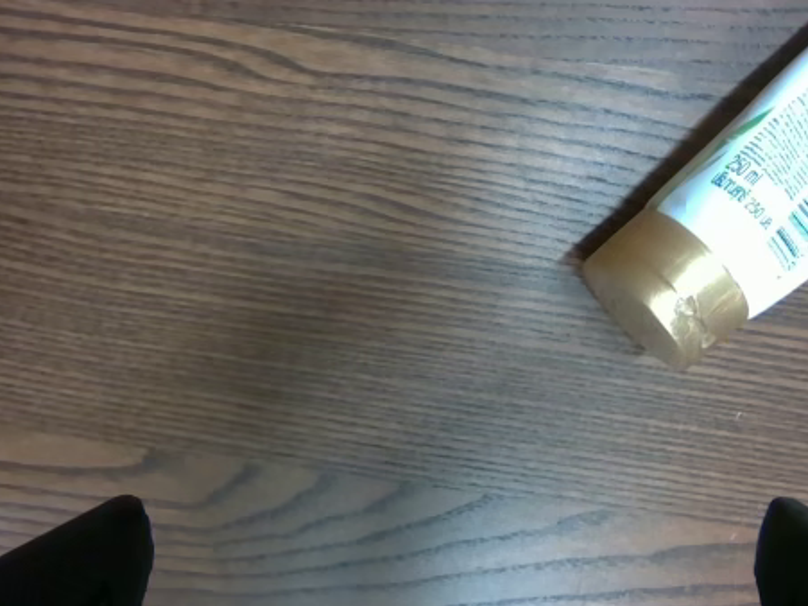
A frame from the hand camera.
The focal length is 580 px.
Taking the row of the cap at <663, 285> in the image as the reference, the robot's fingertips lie below it.
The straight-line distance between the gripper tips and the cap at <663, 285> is 110 millimetres.
